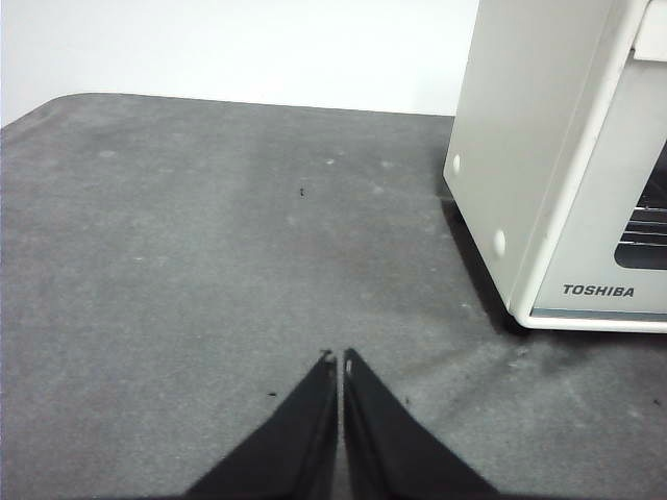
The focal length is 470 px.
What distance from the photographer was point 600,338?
0.309 metres

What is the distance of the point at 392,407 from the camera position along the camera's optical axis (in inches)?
3.50

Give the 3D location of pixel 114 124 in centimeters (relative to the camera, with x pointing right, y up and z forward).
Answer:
(-27.2, 15.1, 57.0)

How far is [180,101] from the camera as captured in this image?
2.167ft

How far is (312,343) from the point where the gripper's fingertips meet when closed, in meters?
0.168

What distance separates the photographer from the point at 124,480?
0.210 m

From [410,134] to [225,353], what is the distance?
0.428 metres

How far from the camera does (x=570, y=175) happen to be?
0.734 ft

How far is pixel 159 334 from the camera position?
0.934ft

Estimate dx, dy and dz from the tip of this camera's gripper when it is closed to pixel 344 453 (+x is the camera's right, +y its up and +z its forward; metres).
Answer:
(0.000, -0.067, 0.103)

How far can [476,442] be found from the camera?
23.7 centimetres

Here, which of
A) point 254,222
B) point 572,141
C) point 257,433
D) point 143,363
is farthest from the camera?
point 254,222

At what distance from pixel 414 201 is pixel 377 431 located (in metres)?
0.389

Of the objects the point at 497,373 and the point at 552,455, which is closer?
the point at 552,455

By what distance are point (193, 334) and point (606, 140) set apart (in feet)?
0.795

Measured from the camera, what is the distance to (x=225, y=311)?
306mm

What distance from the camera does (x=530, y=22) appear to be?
26.6cm

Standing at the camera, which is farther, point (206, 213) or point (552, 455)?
point (206, 213)

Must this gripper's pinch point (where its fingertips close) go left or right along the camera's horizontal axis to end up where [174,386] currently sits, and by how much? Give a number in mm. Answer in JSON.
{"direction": "left", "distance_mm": 90}

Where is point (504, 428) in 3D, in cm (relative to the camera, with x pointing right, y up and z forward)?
(8.4, -9.2, 24.5)

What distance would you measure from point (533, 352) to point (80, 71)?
670 millimetres

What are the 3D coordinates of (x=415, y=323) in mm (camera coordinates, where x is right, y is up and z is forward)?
(48, -48, 308)

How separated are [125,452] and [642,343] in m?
0.309

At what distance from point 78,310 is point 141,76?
468 mm

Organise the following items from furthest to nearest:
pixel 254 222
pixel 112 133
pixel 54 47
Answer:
pixel 54 47
pixel 112 133
pixel 254 222

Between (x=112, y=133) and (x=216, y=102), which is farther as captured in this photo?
(x=216, y=102)

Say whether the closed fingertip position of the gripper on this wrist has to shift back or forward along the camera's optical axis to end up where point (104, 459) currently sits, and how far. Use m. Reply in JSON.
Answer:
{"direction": "forward", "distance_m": 0.094}
